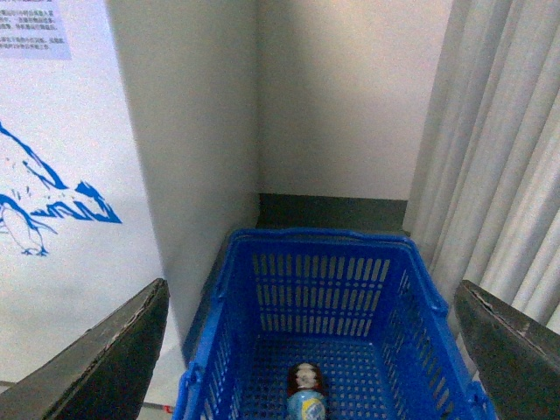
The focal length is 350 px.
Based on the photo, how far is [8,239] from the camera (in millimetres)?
379

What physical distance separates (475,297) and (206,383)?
1.223 feet

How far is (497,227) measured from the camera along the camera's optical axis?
0.486 metres

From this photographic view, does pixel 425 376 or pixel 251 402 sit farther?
pixel 251 402

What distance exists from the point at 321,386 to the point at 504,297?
31.1cm

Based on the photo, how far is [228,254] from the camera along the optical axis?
1.851 feet

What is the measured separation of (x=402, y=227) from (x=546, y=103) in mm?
659

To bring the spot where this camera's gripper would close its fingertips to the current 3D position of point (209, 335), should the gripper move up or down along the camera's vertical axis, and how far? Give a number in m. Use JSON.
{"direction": "down", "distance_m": 0.129}

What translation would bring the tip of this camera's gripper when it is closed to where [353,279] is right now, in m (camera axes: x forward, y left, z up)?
(0.543, -0.126, -0.098)

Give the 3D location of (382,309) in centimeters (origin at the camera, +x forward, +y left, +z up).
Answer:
(66.2, -19.5, -18.1)

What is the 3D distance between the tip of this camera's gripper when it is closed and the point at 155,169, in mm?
280

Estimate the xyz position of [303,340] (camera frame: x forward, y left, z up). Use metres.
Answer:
(0.702, -0.046, -0.255)

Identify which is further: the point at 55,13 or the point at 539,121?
the point at 539,121

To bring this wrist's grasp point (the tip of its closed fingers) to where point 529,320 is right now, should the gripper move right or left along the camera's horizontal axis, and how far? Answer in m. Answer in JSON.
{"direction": "right", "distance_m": 0.050}

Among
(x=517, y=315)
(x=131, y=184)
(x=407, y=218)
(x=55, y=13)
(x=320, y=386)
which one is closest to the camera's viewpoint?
(x=517, y=315)

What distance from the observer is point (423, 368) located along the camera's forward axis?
48.5 cm

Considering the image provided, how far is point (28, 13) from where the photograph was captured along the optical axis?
9.59 inches

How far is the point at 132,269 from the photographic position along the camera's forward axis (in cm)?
38.1

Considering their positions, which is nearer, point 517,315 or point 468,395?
point 517,315

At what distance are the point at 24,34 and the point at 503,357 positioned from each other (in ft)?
1.098

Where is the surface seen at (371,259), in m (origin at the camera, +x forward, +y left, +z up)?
(0.620, -0.162, -0.080)

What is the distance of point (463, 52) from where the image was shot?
58.5 cm

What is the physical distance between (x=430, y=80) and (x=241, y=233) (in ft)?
1.861

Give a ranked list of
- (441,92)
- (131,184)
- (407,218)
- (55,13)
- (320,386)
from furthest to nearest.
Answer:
(407,218) → (441,92) → (320,386) → (131,184) → (55,13)

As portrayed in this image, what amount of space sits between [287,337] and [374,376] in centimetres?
18.1

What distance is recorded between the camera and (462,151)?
23.38 inches

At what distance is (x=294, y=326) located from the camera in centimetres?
70.8
